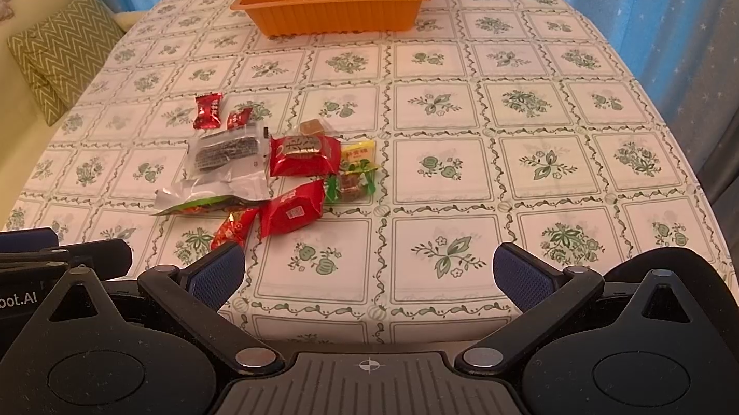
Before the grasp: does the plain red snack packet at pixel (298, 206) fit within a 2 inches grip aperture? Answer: Yep.
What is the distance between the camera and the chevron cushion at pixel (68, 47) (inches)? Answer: The depth is 39.7 inches.
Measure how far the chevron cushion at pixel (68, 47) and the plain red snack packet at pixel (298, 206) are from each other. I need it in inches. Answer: Straight line: 50.3 inches.
